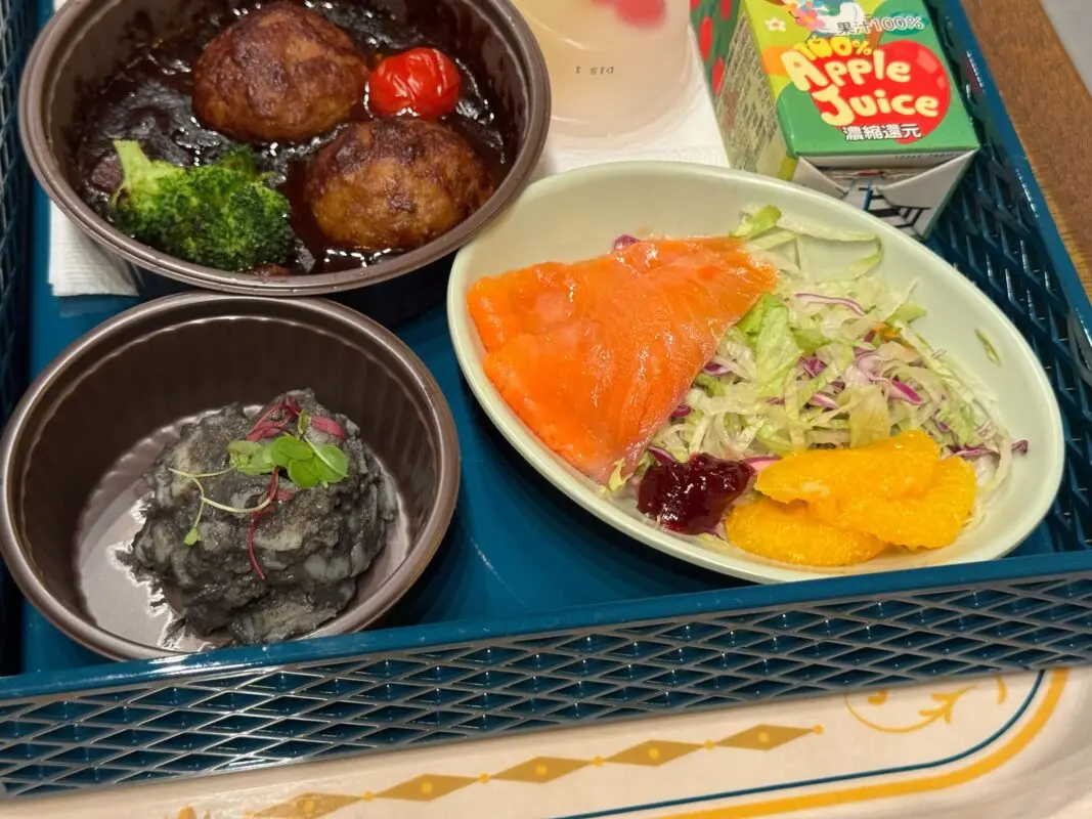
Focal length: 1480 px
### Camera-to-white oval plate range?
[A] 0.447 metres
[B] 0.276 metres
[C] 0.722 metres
A

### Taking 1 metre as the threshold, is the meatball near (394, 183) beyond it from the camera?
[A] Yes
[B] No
B

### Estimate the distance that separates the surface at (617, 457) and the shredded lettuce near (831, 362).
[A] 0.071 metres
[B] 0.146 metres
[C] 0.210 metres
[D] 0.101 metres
A

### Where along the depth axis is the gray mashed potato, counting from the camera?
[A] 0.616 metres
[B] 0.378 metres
B

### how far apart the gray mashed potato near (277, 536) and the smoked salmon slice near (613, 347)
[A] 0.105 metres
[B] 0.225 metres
A

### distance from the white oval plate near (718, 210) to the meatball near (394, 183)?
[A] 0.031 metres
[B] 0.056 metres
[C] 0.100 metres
C

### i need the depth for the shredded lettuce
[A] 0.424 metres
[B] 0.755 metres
A

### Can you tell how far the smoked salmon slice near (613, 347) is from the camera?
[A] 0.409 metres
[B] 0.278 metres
A

